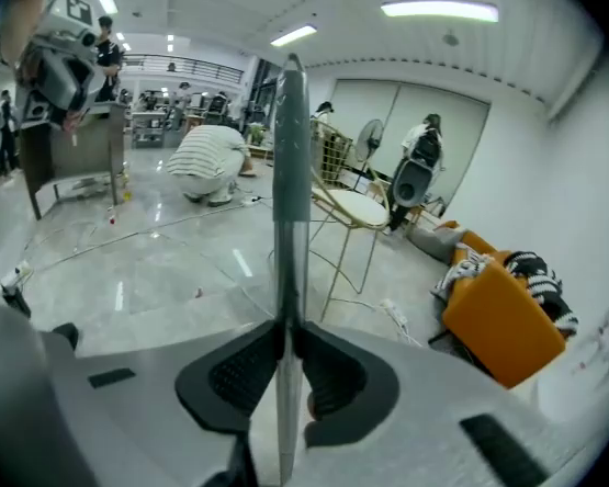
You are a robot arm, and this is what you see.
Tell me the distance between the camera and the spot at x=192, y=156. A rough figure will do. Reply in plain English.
In camera coordinates, the spot at x=192, y=156 has a depth of 0.87 meters.

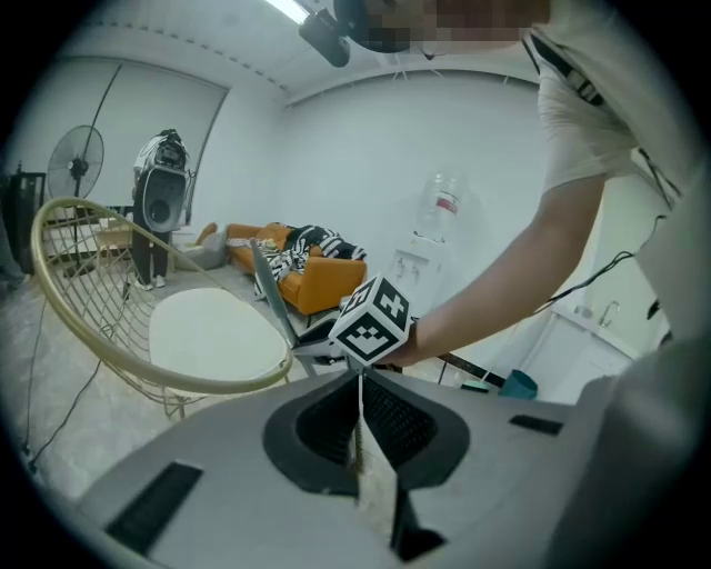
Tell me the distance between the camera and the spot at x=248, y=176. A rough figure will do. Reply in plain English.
In camera coordinates, the spot at x=248, y=176 has a depth of 2.11 meters.

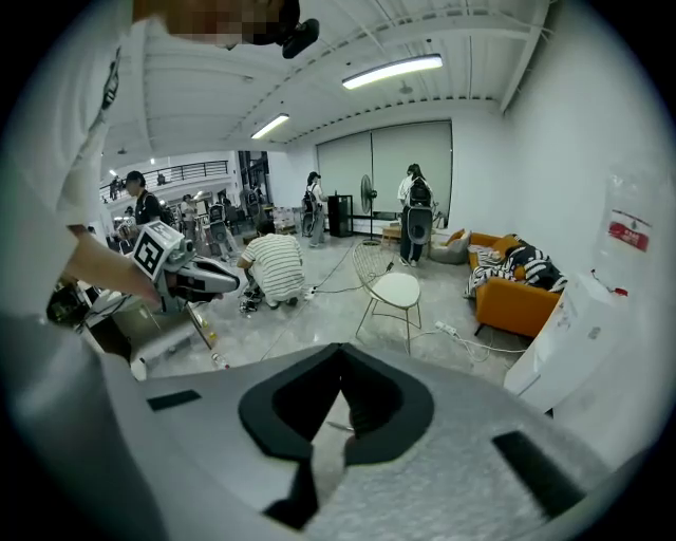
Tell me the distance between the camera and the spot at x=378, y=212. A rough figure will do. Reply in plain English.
In camera coordinates, the spot at x=378, y=212 has a depth of 3.86 meters.

